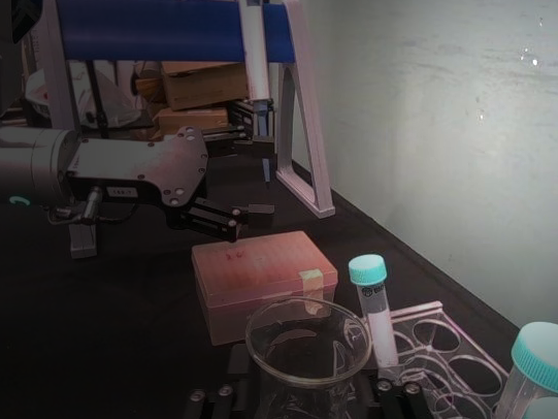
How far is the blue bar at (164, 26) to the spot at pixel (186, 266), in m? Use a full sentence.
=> The direct distance between the blue bar at (164, 26) and the spot at pixel (186, 266) works out to 0.260 m.
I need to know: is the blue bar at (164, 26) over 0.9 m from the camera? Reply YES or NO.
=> NO
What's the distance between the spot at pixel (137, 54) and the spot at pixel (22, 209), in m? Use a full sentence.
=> distance from the spot at pixel (137, 54) to the spot at pixel (22, 209) is roughly 0.283 m
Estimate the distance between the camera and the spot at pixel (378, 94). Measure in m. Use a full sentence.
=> The distance between the lens and the spot at pixel (378, 94) is 1.094 m.
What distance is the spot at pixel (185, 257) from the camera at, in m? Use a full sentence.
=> From where the picture was taken, the spot at pixel (185, 257) is about 0.459 m away.
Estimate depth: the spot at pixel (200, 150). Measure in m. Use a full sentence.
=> The estimated depth of the spot at pixel (200, 150) from the camera is 0.303 m.
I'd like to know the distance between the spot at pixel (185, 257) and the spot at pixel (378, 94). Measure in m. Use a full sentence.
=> Measured point to point, the spot at pixel (185, 257) and the spot at pixel (378, 94) are 0.821 m apart.
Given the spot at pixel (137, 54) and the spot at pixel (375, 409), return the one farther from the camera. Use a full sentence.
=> Of the spot at pixel (137, 54) and the spot at pixel (375, 409), the one with the larger depth is the spot at pixel (137, 54).
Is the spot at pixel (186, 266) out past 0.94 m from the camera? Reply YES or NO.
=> NO
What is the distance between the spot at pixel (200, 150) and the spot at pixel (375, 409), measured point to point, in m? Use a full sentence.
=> The distance from the spot at pixel (200, 150) to the spot at pixel (375, 409) is 0.225 m.
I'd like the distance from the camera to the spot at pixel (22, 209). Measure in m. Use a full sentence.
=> The depth of the spot at pixel (22, 209) is 0.554 m.
